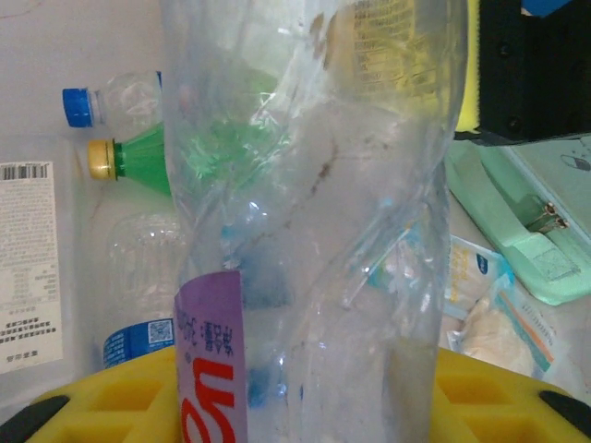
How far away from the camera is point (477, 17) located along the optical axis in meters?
0.123

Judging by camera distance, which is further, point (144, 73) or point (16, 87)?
point (16, 87)

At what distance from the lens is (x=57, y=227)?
210mm

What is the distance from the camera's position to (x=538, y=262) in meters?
0.368

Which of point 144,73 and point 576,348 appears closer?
point 144,73

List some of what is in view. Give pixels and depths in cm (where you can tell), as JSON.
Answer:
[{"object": "crumpled clear bottle", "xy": [314, 231]}, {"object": "yellow-capped green bottle", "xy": [138, 158], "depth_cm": 27.1}, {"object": "snack packets", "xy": [480, 278], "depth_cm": 36.4}, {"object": "blue-capped clear bottle", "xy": [111, 101]}, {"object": "mint-green case", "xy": [526, 221], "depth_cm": 36.3}, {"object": "purple label", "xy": [214, 360]}]

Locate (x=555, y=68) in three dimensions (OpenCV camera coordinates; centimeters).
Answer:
(8.7, -5.1, 12.0)

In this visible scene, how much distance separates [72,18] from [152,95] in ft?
0.627

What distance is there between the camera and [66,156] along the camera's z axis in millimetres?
238

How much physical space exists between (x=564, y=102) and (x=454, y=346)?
25.9cm

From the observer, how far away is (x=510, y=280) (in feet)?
1.255

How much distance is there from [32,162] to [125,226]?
0.066 m

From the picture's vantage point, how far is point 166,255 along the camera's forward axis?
22.5cm

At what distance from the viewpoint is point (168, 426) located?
0.194 feet

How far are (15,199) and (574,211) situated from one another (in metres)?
0.437

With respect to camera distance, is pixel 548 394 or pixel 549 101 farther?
pixel 549 101

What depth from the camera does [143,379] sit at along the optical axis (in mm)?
70

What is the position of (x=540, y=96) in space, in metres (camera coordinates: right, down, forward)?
(0.085, -0.043, 0.125)
